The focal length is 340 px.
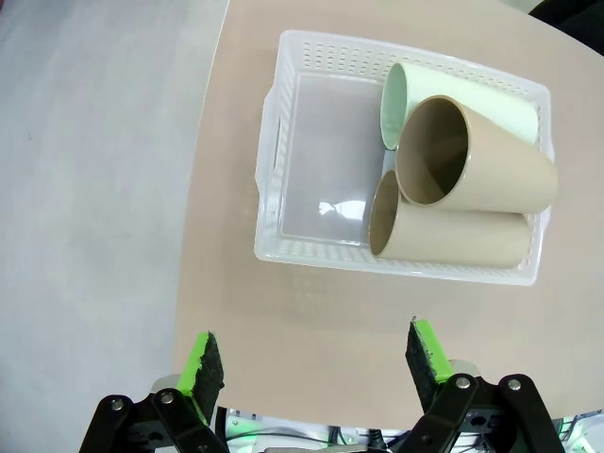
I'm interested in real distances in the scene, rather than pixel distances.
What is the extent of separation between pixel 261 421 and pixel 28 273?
4.671ft

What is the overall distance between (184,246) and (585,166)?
53.3 centimetres

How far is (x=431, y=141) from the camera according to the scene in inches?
10.60

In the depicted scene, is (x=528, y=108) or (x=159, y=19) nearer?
(x=528, y=108)

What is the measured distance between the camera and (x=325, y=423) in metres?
0.39

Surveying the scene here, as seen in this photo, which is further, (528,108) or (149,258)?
(149,258)

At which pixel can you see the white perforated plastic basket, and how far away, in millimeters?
(311, 151), 358 millimeters

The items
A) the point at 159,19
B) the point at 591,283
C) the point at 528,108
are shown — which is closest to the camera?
the point at 528,108

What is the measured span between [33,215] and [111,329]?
64.5 cm

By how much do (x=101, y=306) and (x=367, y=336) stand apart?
4.180 ft

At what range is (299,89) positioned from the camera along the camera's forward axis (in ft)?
1.15

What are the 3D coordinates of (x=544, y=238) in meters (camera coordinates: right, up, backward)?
(0.309, -0.009, -0.359)

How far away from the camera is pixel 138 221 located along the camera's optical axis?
120.5 cm

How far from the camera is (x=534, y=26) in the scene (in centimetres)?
32.8

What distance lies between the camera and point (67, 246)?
1226 mm

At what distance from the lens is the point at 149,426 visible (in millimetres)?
84

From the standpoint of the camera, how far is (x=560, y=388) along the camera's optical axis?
1.249ft

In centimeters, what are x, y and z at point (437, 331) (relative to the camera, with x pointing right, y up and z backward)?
(16.2, -11.9, -37.4)
